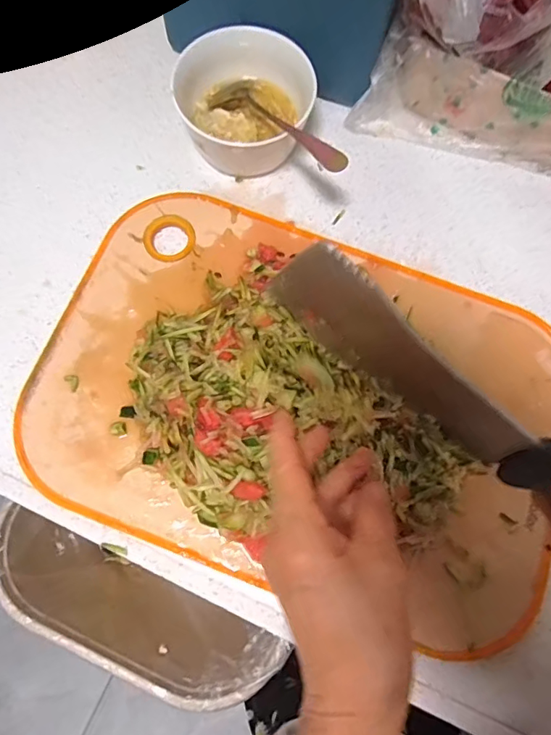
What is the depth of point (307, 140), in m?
0.384
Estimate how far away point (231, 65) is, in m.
0.385
